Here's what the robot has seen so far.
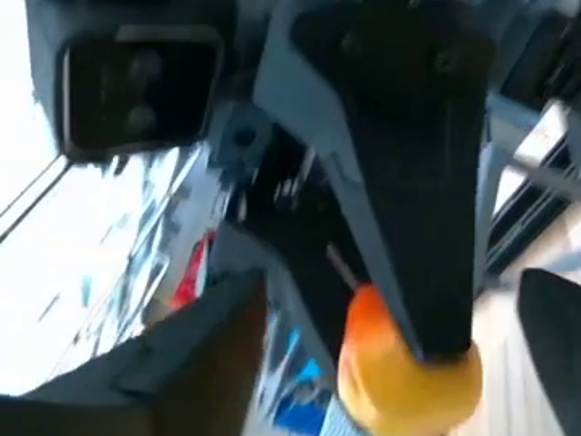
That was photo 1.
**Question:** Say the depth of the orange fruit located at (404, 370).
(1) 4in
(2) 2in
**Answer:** 1

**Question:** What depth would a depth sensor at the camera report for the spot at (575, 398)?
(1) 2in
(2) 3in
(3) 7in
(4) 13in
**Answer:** 2

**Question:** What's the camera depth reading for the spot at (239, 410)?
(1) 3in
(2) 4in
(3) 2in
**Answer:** 2

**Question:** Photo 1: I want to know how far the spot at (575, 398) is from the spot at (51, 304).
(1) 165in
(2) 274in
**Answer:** 1

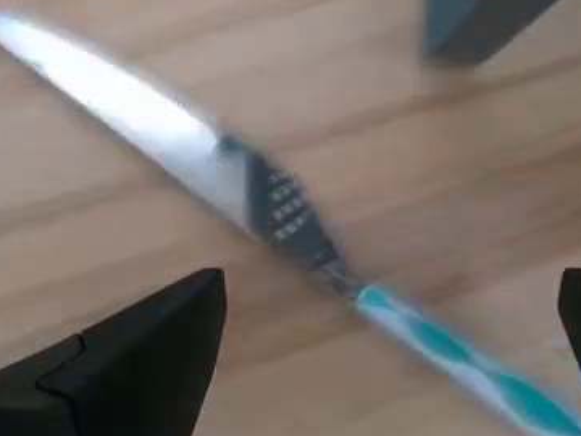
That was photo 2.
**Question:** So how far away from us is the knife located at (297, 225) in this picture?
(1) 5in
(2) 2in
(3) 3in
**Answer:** 1

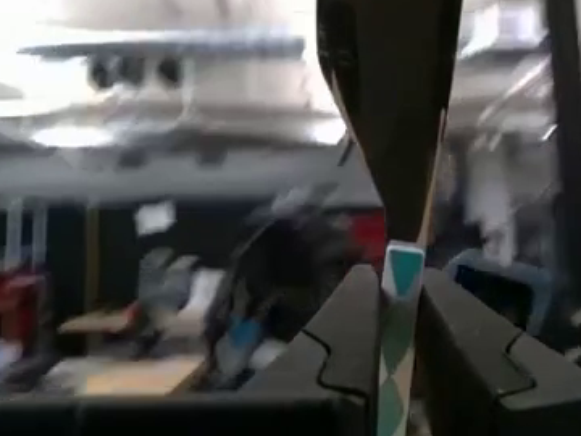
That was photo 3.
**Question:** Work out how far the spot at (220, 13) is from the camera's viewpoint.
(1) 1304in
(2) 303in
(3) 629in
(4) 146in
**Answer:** 4

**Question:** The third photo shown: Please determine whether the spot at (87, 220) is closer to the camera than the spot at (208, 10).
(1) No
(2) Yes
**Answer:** 1

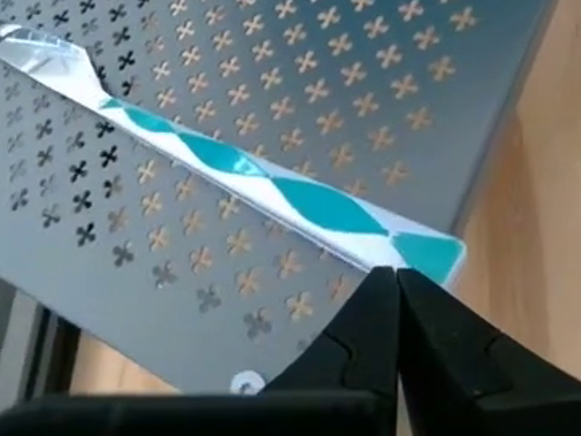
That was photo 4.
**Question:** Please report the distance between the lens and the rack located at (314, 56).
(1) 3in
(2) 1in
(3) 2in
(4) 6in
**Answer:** 4

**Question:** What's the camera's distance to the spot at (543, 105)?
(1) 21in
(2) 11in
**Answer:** 2

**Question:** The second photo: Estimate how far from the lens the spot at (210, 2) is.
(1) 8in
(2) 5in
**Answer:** 2

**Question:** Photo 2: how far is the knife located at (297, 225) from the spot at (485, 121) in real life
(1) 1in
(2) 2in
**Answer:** 2

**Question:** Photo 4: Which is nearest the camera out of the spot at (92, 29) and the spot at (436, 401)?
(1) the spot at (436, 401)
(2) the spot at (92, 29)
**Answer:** 1

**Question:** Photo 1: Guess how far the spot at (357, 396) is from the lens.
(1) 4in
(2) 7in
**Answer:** 1

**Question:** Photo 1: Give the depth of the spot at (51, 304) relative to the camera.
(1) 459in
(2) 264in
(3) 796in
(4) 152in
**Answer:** 4

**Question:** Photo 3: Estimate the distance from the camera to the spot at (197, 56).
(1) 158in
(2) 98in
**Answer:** 1

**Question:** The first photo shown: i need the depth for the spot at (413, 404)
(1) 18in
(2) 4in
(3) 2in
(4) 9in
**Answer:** 2

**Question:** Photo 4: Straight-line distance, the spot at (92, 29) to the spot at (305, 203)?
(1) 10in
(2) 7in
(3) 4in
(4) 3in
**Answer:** 3

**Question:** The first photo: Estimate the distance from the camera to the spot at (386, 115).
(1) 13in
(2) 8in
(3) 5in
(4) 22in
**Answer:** 3

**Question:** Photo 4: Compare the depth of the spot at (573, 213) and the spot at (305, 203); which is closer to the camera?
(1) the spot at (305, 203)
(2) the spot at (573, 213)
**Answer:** 1

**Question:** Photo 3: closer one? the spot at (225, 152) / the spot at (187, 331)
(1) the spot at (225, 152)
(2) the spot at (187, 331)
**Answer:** 2

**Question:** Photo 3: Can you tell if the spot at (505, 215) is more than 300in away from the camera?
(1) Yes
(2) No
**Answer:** 2

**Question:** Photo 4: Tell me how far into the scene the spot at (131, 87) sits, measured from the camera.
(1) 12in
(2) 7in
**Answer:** 2

